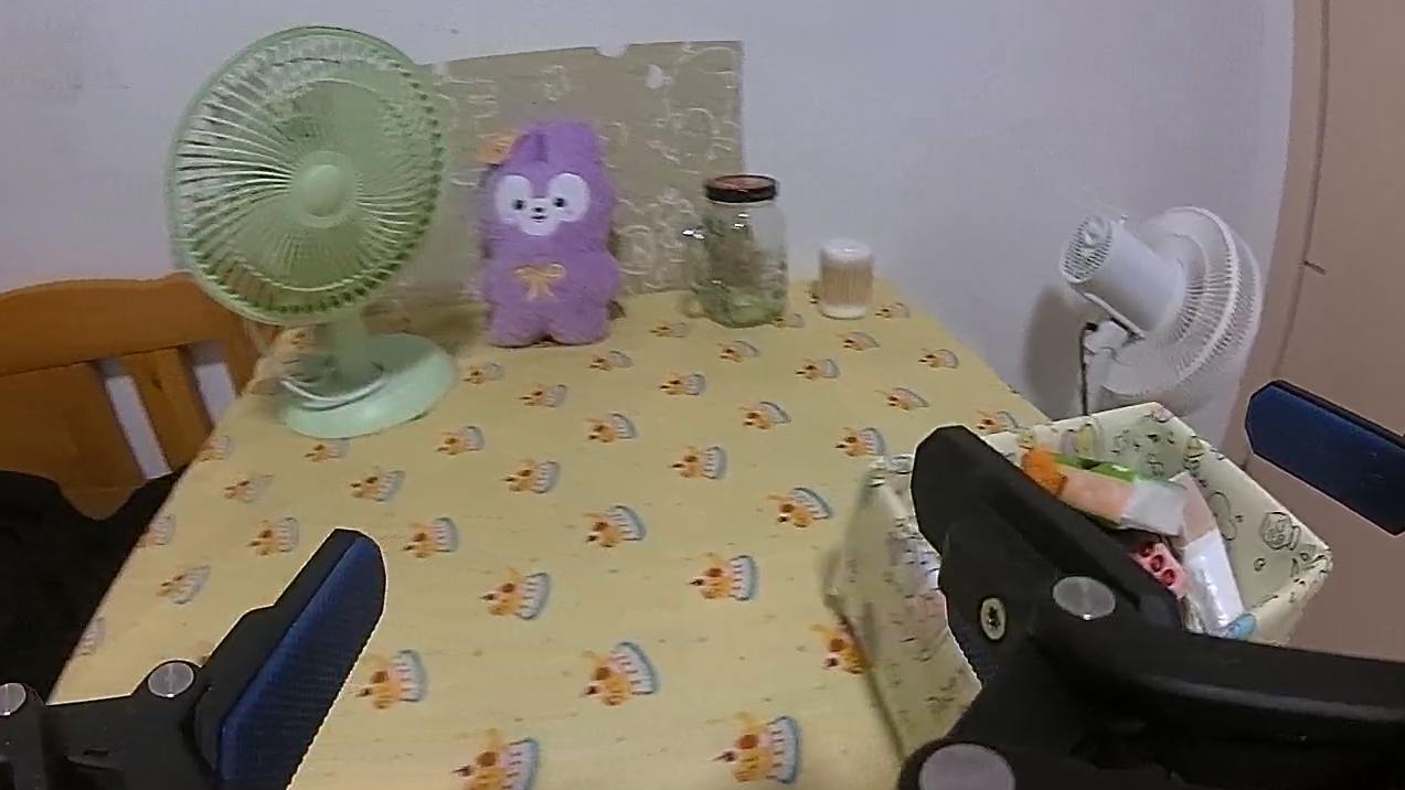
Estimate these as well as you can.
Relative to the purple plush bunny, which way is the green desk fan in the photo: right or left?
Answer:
left
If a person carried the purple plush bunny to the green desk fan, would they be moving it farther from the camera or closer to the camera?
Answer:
closer
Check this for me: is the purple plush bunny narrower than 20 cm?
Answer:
Yes.
